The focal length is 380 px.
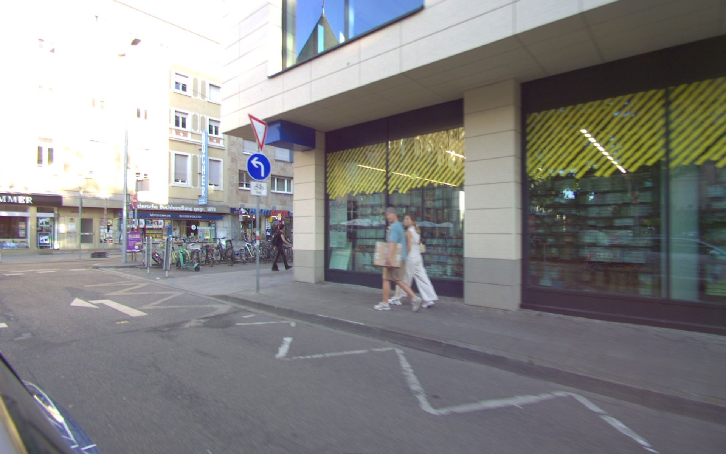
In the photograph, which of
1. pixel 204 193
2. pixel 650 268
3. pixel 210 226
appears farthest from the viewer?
pixel 210 226

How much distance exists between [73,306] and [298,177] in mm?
5471

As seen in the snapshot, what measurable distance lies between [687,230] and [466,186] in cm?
1402

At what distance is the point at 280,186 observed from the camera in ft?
127

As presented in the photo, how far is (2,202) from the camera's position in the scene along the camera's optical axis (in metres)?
21.9

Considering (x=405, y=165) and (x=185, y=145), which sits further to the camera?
(x=185, y=145)

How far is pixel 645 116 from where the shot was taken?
5.42 metres

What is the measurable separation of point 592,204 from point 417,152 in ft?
11.1

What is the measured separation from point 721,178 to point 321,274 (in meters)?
35.2

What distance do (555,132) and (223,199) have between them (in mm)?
30839

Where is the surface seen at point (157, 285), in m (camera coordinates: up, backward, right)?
(-1.58, -10.30, -5.46)

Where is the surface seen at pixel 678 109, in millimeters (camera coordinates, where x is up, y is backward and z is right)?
(1553, -5173, 4407)

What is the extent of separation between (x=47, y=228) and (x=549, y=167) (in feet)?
99.4

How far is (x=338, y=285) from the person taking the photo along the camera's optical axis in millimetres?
9125

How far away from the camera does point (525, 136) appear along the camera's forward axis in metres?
6.53

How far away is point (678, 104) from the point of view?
5.19m

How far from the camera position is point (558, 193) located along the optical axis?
6.12m

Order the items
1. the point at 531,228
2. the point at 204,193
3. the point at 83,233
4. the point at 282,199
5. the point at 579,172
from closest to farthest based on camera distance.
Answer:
1. the point at 579,172
2. the point at 531,228
3. the point at 83,233
4. the point at 204,193
5. the point at 282,199

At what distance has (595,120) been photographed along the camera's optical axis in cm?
582

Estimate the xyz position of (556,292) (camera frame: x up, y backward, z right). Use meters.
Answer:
(-1.06, -6.19, 3.27)

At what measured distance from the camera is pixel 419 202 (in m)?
57.4

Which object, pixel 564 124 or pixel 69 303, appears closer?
pixel 564 124
